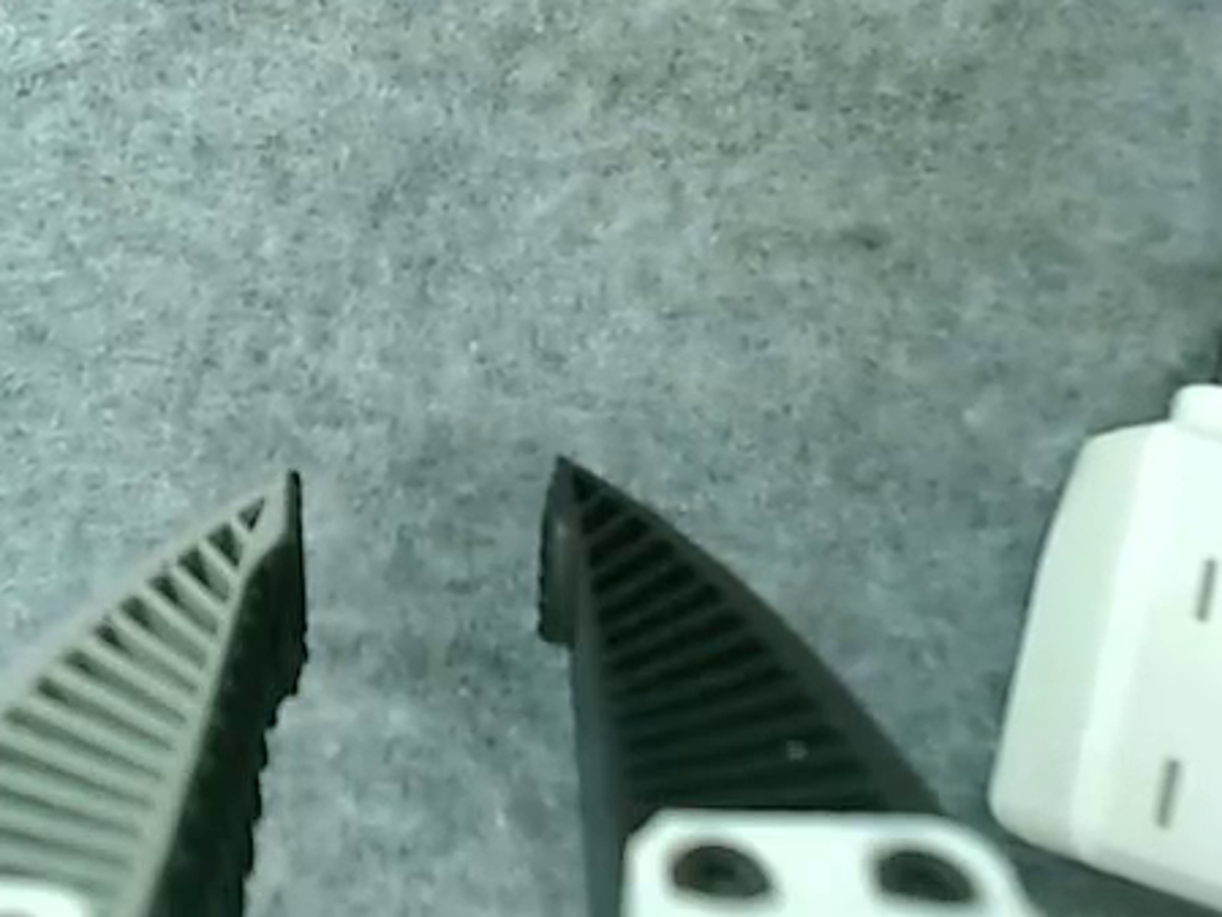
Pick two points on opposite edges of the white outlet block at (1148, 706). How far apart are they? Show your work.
Physical size ≈ 4.8 cm
Opposite edges: (1148, 425), (1148, 885)
Size in pixels = 885 - 425 = 460 px
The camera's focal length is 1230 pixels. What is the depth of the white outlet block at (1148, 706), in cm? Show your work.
Depth = focal length × physical size / size in pixels = 1230 × 4.8 / 460 = 12.8 cm
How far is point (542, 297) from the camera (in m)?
0.162
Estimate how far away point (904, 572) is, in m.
0.151
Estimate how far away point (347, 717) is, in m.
0.150
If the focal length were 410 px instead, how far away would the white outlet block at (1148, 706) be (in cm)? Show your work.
Depth = focal length × physical size / size in pixels = 410 × 4.8 / 460 = 4.3 cm
